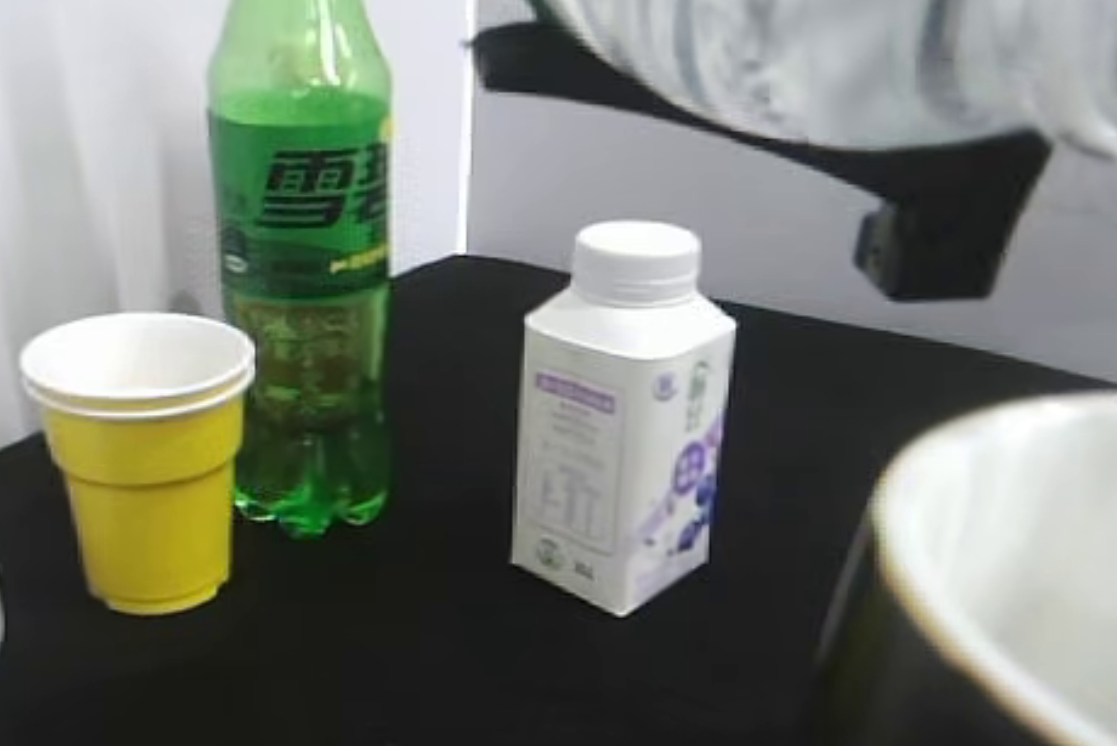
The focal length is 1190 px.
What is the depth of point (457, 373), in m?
0.60
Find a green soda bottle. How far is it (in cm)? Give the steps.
Pixel: (302, 251)
Opposite edges: (219, 260), (389, 260)
Size in the image = 389 - 219 = 170 px
True size ≈ 5.9 cm
Distance from the camera = focal length × true size / size in the image = 1190 × 5.9 / 170 = 41.3 cm
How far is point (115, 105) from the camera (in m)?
0.52
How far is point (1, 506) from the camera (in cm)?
46.6
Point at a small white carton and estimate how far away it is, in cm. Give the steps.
Pixel: (620, 419)
Opposite edges: (608, 610), (638, 222)
Size in the image = √((638 - 608)² + (610 - 222)²) = 389 px
True size ≈ 12.9 cm
Distance from the camera = focal length × true size / size in the image = 1190 × 12.9 / 389 = 39.5 cm
